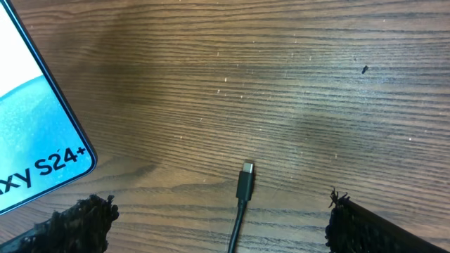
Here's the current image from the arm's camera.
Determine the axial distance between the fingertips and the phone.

Something like 3.0 centimeters.

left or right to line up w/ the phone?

Should be left.

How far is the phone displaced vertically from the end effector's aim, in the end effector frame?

Looks like 0.9 centimeters up.

